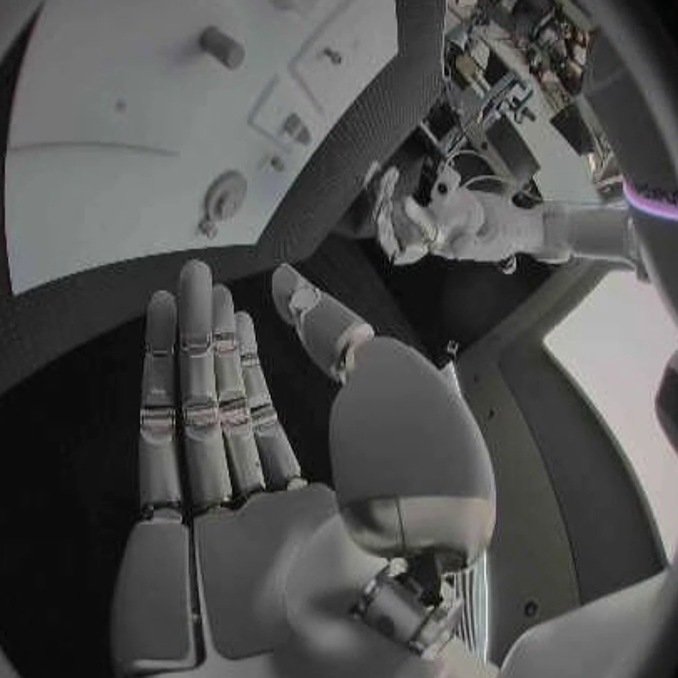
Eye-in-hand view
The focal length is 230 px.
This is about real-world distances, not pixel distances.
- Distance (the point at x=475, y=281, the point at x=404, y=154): 2.0 m
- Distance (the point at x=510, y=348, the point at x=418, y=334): 1.3 m
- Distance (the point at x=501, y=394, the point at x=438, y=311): 1.2 m
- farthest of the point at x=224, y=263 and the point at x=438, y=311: The point at x=438, y=311
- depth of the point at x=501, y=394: 2.1 m
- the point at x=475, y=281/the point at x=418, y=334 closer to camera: The point at x=475, y=281
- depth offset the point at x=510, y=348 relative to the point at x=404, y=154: 1.2 m
